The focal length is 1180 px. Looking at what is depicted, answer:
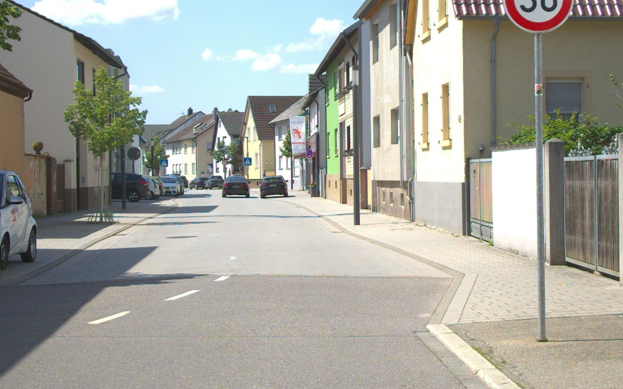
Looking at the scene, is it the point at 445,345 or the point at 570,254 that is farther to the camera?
the point at 570,254

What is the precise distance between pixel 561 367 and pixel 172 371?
2948mm

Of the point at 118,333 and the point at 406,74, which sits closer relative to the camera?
the point at 118,333

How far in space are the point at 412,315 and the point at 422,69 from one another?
70.2 feet

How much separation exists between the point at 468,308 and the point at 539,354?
3.14 m

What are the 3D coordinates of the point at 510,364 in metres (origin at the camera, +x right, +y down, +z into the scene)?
(1.61, 1.36, 9.55)

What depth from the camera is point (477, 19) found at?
84.1 ft

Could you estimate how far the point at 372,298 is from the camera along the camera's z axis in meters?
14.0

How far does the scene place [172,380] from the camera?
860 cm

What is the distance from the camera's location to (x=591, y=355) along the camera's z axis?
947 cm

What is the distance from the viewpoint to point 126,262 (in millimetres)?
19490

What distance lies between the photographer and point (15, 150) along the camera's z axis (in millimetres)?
35056

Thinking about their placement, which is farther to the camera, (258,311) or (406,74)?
(406,74)

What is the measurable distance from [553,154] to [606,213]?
2243 mm

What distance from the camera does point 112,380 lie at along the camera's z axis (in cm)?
858

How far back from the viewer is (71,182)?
4712 centimetres

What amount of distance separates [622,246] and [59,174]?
31.5 meters

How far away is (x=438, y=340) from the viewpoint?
10.9m

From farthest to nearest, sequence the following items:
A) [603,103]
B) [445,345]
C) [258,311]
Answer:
[603,103], [258,311], [445,345]

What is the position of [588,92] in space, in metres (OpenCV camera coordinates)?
(6.19, -2.28, 26.44)

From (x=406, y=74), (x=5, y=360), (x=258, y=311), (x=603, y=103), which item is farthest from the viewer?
(x=406, y=74)

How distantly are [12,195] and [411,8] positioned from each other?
18.0 meters

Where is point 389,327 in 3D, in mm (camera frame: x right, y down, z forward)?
(777, 1309, 11695)
